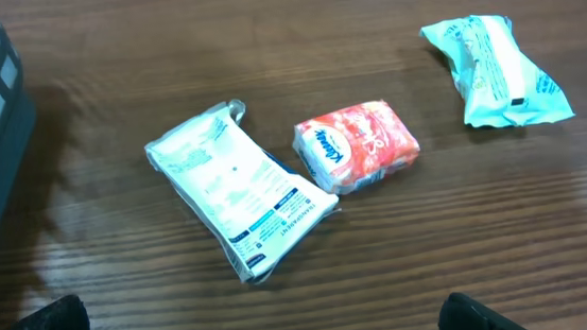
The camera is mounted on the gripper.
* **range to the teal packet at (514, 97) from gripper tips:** 257 millimetres
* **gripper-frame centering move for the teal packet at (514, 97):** 180 millimetres to the right / 25 millimetres up
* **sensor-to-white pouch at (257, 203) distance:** 213 millimetres
